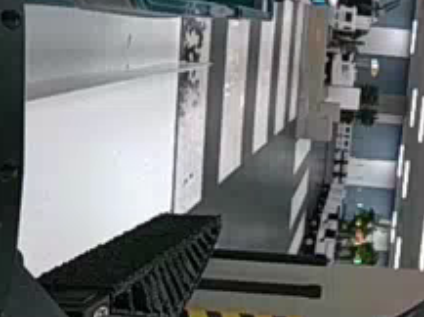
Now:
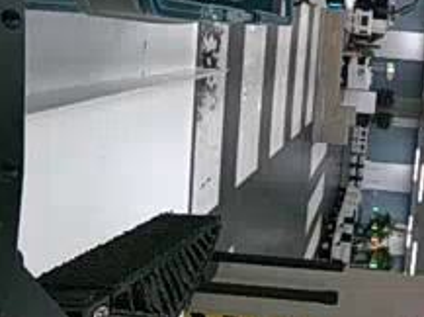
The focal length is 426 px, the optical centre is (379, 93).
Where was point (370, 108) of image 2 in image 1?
[354, 104]
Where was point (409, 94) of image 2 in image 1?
[393, 91]
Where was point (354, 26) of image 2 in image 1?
[338, 22]
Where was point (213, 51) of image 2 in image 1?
[196, 47]
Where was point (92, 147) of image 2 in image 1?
[79, 137]
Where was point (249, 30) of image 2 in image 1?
[231, 25]
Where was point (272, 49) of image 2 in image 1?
[255, 45]
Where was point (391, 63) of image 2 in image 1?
[375, 59]
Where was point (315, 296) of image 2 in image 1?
[299, 290]
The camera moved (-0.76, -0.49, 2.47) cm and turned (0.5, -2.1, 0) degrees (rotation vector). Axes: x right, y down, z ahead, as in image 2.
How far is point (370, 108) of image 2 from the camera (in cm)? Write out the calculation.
In image 1: (354, 104)
Lens distortion: small
Without the rotation = (354, 104) rotated by (-0.5, 2.1, 0) degrees = (370, 108)
Parallax in x = 370 − 370 = 0 px, too small to triangulate
Depth ≈ 1131.1 cm
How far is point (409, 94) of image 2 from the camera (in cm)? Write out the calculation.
In image 1: (393, 91)
Lens distortion: small
Without the rotation = (393, 91) rotated by (-0.5, 2.1, 0) degrees = (409, 95)
Parallax in y = 95 − 94 = 1 px, too small to triangulate
Depth ≈ 1244.4 cm
